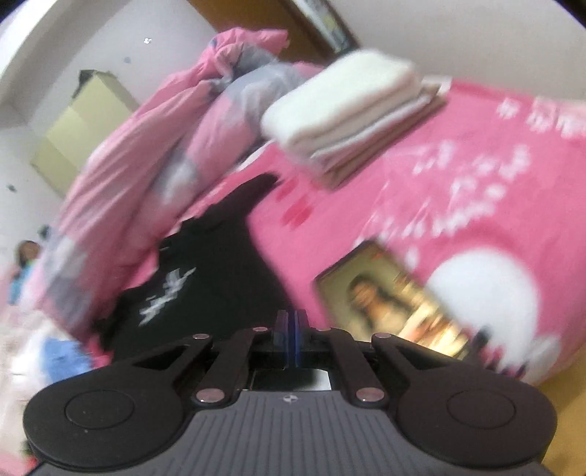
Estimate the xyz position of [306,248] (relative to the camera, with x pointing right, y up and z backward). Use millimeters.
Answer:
(18, 3, -309)

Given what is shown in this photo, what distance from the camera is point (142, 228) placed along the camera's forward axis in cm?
71.9

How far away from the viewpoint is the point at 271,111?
399mm

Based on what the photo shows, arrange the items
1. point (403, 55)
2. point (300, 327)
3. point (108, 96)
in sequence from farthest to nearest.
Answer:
point (108, 96) > point (403, 55) > point (300, 327)

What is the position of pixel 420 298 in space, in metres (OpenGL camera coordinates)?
(0.090, -0.033, -0.174)

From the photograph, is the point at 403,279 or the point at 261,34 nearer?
the point at 403,279

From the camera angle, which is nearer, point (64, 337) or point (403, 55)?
point (64, 337)

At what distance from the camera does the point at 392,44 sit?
3.942ft

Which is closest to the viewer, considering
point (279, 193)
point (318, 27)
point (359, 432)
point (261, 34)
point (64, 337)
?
point (359, 432)

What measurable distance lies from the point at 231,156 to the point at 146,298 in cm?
44.4

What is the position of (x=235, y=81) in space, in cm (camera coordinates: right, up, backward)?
(-17.1, 53.0, -72.4)

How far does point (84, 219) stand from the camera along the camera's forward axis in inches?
23.33

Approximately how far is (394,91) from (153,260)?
69.0 centimetres

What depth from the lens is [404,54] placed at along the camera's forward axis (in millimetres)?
1187

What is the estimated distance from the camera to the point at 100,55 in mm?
1620

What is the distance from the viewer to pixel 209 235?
517 mm

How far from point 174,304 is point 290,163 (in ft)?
1.128

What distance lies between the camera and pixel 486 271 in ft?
0.508

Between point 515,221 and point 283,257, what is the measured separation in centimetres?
24.7

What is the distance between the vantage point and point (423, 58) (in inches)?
42.41

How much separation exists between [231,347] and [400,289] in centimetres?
14.6

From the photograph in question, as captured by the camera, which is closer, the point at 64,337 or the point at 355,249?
the point at 355,249

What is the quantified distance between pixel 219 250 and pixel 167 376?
0.392 metres
